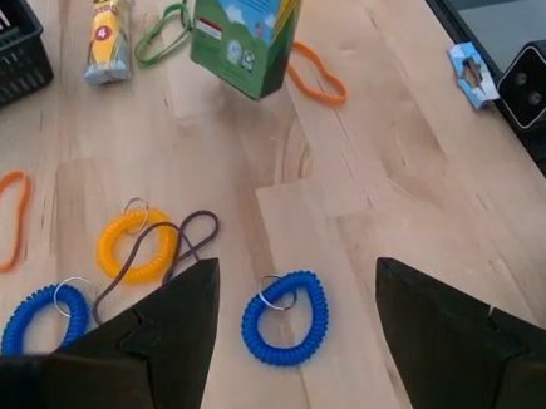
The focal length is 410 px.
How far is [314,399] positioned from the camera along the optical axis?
21.8 cm

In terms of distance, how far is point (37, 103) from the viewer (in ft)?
1.08

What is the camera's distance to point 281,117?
31.3 cm

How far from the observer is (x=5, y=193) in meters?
0.29

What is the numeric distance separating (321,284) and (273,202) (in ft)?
0.21

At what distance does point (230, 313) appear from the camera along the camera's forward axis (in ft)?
0.79

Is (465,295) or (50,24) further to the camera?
(50,24)

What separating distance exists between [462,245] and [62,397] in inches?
10.33

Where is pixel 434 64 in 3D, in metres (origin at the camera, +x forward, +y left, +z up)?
(0.335, -0.132, 0.114)

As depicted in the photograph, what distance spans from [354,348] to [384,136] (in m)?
0.15

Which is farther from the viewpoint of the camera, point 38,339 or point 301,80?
point 301,80

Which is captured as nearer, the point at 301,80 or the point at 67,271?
the point at 67,271

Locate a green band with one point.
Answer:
(161, 35)

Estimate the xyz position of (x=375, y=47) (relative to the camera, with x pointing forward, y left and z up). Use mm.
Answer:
(347, -87, 133)

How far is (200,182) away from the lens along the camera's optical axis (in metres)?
0.29

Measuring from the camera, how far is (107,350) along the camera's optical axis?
0.195ft

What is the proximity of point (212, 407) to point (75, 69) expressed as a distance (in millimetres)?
294

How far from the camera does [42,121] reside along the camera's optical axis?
319 millimetres
